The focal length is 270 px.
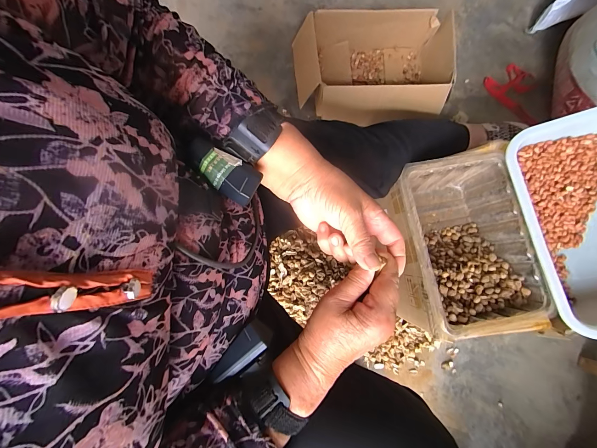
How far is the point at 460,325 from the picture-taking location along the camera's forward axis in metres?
0.488

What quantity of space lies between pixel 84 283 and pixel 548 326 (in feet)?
2.254

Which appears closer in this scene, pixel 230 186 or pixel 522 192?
pixel 230 186

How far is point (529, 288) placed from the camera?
53.0 centimetres

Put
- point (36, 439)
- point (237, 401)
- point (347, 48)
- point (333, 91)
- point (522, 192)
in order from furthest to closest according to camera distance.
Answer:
point (347, 48) > point (333, 91) > point (522, 192) > point (237, 401) > point (36, 439)

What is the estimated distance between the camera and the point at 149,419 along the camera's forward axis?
0.533 feet

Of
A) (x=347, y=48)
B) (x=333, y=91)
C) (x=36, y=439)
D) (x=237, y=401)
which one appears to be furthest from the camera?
(x=347, y=48)

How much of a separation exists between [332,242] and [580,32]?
1007 mm

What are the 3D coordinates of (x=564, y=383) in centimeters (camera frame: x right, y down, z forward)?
(74.7, 44.8, 76.9)

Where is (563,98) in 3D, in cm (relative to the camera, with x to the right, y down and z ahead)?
(75.1, -35.4, 77.6)

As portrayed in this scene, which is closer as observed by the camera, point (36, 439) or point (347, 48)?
point (36, 439)

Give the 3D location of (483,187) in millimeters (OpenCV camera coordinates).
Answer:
(399, -78, 591)

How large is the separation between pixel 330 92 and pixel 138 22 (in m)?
0.572

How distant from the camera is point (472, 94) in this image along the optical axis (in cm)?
88.9

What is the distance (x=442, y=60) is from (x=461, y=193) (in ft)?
1.348

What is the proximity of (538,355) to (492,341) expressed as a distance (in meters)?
0.146

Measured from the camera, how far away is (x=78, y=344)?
127 mm

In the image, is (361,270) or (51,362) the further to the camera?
(361,270)

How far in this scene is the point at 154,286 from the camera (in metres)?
0.162

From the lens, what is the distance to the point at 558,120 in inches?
19.25

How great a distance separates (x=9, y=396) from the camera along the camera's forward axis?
10.9 centimetres

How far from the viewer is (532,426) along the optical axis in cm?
74.1
